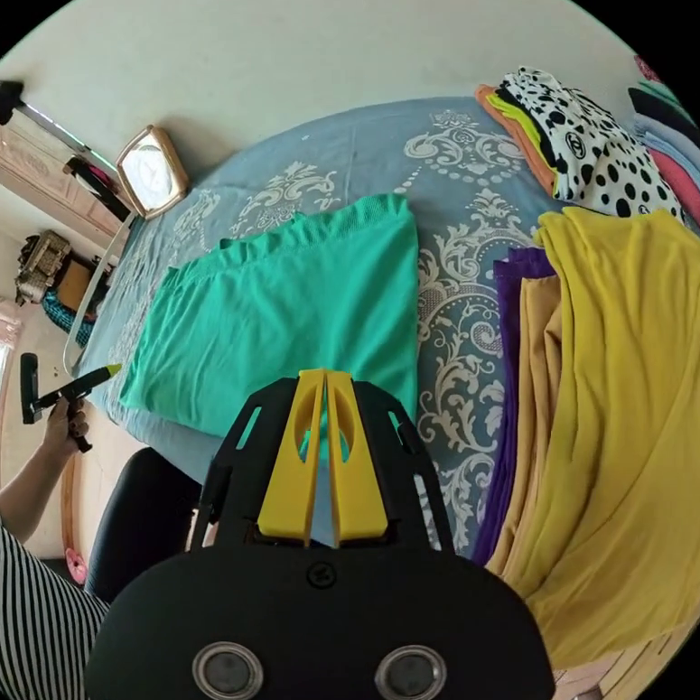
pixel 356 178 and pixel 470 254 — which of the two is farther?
pixel 356 178

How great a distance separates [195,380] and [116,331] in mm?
641

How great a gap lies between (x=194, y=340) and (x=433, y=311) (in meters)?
0.414

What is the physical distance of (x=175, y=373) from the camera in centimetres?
40.5

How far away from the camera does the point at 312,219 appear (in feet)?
1.332

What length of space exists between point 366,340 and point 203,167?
1173 millimetres

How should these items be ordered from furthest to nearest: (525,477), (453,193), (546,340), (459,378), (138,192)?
1. (138,192)
2. (453,193)
3. (459,378)
4. (546,340)
5. (525,477)

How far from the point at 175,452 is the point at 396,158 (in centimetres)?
71.2

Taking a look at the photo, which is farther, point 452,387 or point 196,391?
point 196,391

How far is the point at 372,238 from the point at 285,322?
17.6 cm

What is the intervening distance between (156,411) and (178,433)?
0.224 ft

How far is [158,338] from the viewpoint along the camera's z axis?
0.478 m

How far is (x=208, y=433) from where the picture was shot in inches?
13.20

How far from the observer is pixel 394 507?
61 mm

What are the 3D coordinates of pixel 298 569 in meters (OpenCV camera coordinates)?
(-0.010, 0.046, 0.039)

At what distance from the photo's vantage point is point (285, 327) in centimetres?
36.0

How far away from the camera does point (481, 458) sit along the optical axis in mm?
221

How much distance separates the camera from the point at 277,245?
43.4cm

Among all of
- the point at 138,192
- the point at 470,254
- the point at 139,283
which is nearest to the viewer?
the point at 470,254

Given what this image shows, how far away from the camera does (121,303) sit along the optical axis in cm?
73.0

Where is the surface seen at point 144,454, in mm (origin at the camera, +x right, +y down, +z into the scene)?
(-421, 205, 378)

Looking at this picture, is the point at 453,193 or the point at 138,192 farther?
the point at 138,192

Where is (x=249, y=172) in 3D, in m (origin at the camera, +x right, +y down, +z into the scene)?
(-0.296, -0.572, 0.660)
